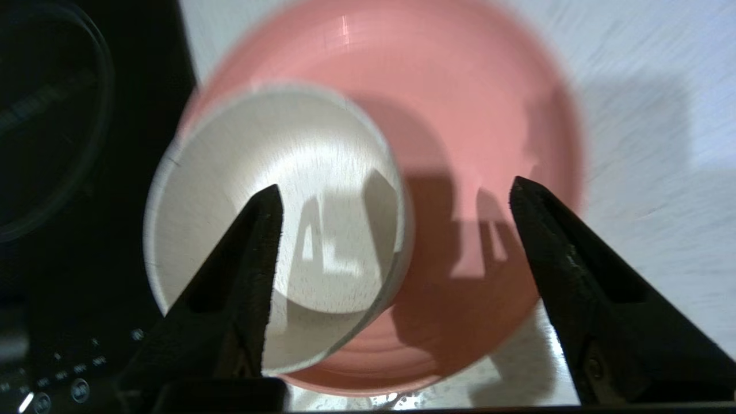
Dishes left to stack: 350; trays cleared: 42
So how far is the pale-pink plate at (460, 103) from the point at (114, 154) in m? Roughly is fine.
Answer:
0.22 metres
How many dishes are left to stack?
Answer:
350 dishes
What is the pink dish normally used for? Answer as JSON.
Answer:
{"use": "holding or serving food"}
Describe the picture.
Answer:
A gripper's two black fingers are over a white dish resting on a pink plate, with a pale speckled surface on the right and a glossy black panel with markings on the left.
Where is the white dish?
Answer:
On the pink plate
